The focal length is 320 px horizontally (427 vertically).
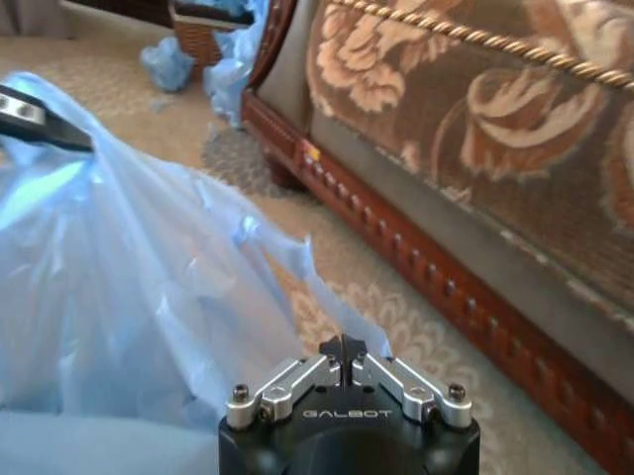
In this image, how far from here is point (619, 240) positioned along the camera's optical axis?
1.086 feet

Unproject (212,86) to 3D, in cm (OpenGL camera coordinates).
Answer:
(-36.3, 39.7, -107.9)

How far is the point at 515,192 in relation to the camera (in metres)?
0.392

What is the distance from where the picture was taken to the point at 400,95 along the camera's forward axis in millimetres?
477

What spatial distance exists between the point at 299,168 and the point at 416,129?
373 millimetres

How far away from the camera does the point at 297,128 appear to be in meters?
0.777

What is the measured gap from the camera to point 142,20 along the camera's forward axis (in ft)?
5.447

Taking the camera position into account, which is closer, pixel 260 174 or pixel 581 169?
pixel 581 169

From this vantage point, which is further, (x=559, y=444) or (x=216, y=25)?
(x=216, y=25)

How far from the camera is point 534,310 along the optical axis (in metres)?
0.486

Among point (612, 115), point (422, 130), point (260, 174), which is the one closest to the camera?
point (612, 115)

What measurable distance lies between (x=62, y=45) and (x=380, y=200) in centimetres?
137.1

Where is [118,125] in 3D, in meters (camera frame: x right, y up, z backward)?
(-0.602, 0.266, -0.953)

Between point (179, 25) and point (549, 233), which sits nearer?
point (549, 233)

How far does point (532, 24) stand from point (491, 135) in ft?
0.336

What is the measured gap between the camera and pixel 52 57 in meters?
1.147

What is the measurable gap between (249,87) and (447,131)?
60.6 centimetres

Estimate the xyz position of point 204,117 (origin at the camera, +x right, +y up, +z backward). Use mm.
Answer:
(-400, 329, -1111)

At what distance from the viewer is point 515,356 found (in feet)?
1.664

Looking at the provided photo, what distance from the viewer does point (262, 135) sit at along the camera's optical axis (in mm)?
861

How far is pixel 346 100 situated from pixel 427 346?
0.392 m

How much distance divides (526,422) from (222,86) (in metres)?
1.048

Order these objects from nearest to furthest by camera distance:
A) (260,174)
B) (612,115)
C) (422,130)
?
(612,115)
(422,130)
(260,174)
